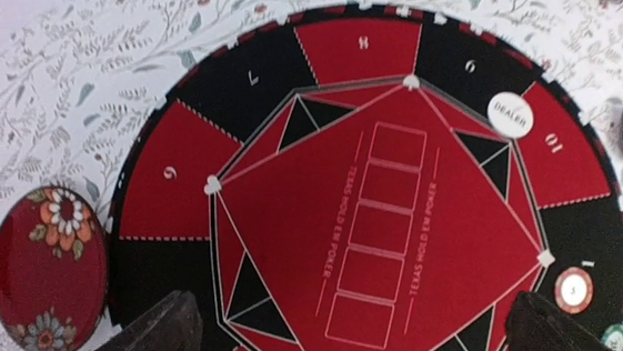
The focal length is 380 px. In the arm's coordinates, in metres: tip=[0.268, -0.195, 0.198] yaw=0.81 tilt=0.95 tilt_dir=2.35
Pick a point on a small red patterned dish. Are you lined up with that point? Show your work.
Small red patterned dish: pixel (52, 247)
Spot straight below the gripper: (344, 315)
Gap right in the picture ≈ -0.269 m
Gap up in the picture ≈ 0.027 m
Picture right, in the arm's axes = (cos(yaw), sin(yaw)) = (cos(0.81), sin(0.81)) = (0.689, 0.724)
Picture up, in the arm's axes = (-sin(yaw), cos(yaw)) = (-0.724, 0.689)
Move = gap right * picture right + gap up * picture up = -0.269 * (0.689, 0.724) + 0.027 * (-0.724, 0.689) = (-0.205, -0.176) m
Target = tip + move = (0.268, -0.195) + (-0.205, -0.176) = (0.063, -0.371) m
Distance to move = sqrt((-0.205)^2 + (-0.176)^2) = 0.270 m
Lined up (within 0.02 m)? 0.270 >= 0.02, so no
